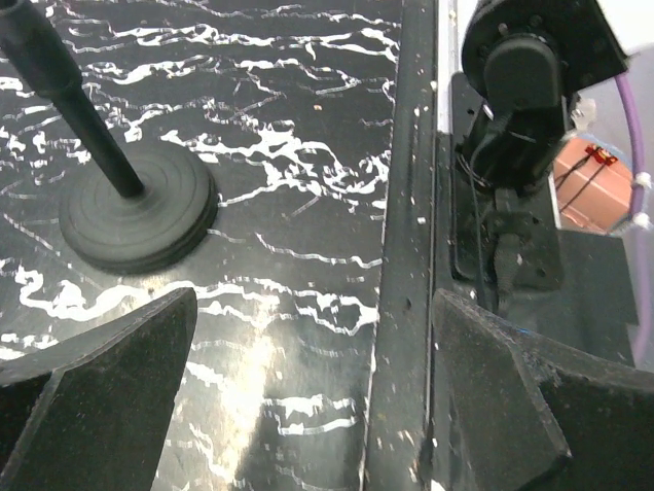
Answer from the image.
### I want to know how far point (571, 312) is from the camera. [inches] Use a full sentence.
The estimated depth of point (571, 312) from the camera is 10.0 inches.

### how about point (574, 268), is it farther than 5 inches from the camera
yes

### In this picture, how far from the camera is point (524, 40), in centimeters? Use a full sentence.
The distance from the camera to point (524, 40) is 19.3 centimeters.

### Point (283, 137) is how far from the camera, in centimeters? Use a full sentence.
The camera sees point (283, 137) at a depth of 32.5 centimeters.

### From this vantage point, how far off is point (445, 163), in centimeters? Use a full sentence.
Measured from the camera, point (445, 163) is 31.8 centimeters away.

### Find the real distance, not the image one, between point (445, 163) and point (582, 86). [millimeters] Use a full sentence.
The straight-line distance between point (445, 163) and point (582, 86) is 119 millimeters.

